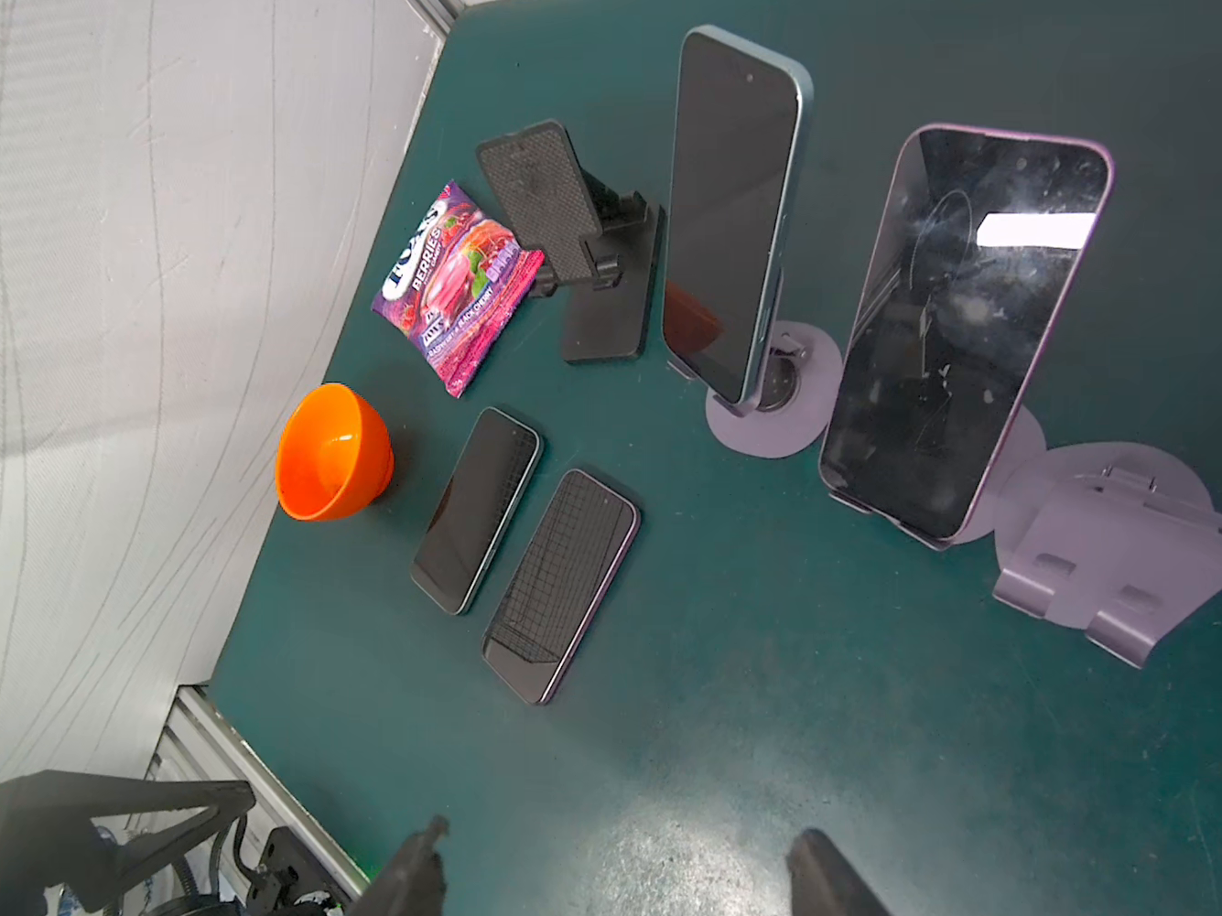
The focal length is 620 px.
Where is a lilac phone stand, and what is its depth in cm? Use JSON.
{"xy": [1117, 547], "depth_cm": 22.6}
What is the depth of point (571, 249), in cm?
41.2
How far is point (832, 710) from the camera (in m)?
0.333
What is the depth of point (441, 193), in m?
0.570
